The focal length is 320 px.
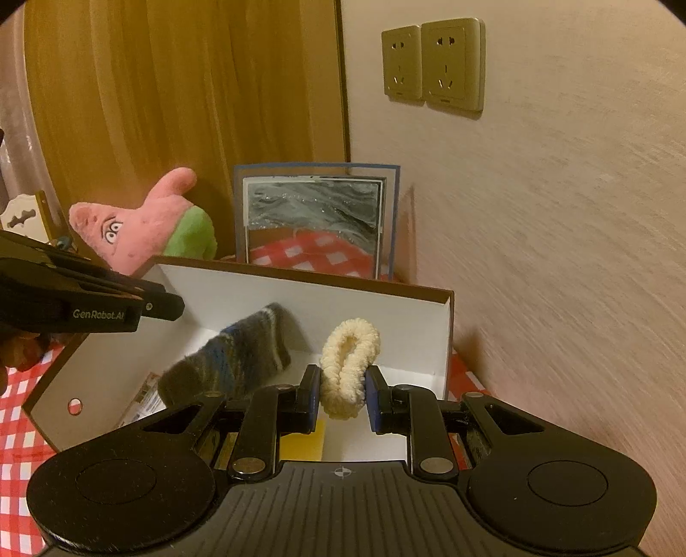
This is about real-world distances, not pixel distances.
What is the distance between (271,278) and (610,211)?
0.926 feet

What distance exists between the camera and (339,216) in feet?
1.218

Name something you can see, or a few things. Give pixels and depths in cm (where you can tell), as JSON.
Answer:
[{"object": "cream fluffy hair tie", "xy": [350, 364]}, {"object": "yellow sheet", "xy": [304, 441], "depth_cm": 24.4}, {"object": "pink starfish plush toy", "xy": [145, 226], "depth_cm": 36.0}]

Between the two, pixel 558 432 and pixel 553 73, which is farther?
pixel 553 73

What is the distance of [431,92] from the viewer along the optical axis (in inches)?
10.10

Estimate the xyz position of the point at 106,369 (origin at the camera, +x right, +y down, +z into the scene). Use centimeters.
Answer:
(-26.5, 8.3, 28.0)

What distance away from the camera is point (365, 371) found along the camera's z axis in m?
0.134

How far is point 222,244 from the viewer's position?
0.514 m

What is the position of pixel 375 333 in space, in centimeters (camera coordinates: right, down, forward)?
(1.5, 1.8, 15.1)

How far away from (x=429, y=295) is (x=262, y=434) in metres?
0.211

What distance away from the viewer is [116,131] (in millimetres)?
342

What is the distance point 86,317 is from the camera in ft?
0.348

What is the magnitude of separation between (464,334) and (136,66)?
57.1 centimetres

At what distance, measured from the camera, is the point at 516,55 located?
0.154 metres

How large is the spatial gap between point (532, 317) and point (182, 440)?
25.6 centimetres

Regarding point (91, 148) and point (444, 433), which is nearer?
point (444, 433)

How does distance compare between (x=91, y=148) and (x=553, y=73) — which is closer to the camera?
(x=553, y=73)

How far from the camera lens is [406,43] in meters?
0.254
